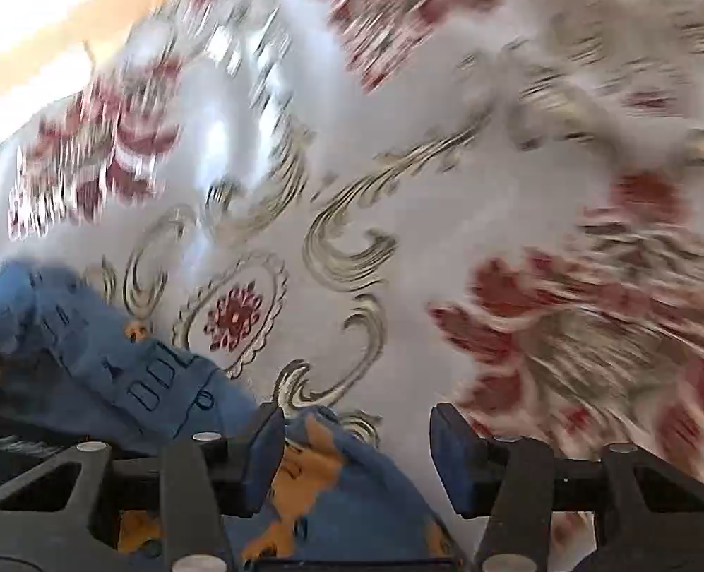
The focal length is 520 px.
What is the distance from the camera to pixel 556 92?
0.274m

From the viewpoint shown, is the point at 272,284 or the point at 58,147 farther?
the point at 58,147

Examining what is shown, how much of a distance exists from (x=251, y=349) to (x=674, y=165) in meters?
0.247

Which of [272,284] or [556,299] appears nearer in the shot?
[556,299]

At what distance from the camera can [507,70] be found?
294 millimetres

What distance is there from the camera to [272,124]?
1.242 ft

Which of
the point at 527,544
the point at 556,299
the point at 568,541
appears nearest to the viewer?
the point at 527,544

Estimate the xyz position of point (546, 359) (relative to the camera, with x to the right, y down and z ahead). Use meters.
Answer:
(0.082, 0.031, 0.213)

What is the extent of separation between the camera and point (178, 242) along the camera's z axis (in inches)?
13.17

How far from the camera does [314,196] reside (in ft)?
1.134

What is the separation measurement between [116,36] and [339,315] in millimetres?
490

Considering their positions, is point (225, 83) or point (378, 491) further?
point (225, 83)

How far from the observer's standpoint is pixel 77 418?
0.835 ft

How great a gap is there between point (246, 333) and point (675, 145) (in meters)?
0.255

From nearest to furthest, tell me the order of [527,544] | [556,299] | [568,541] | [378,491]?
[527,544], [568,541], [378,491], [556,299]

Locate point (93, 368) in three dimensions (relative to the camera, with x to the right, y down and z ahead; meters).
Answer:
(-0.136, 0.043, 0.254)

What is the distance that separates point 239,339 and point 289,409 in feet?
0.196

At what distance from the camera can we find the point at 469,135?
31.3 cm

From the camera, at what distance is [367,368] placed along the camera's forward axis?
247mm

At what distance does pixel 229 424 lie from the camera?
22.1 centimetres

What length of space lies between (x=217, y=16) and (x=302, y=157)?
0.178 m

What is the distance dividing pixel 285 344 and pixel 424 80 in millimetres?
194

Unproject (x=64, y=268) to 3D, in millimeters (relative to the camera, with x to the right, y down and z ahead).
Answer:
(-179, -11, 295)
